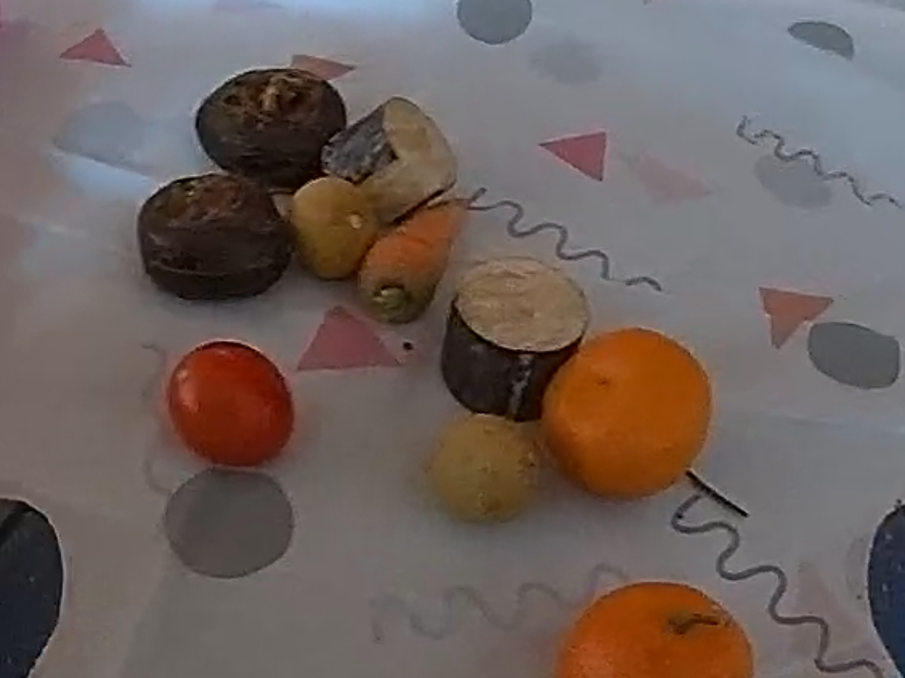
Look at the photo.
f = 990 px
If the image is cropped to the columns between its right edge and the red tomato at (230, 401)'s center, is the small yellowish fruit at (488, 465)'s center inside the crop? yes
To stack the small yellowish fruit at (488, 465) on top of the red tomato at (230, 401), which way across the picture must the small yellowish fruit at (488, 465) be moved, right or left? left
If the image were displayed upside down on a monitor, which of the small yellowish fruit at (488, 465) or the small carrot at (409, 250) would a viewer see further up the screen? the small yellowish fruit
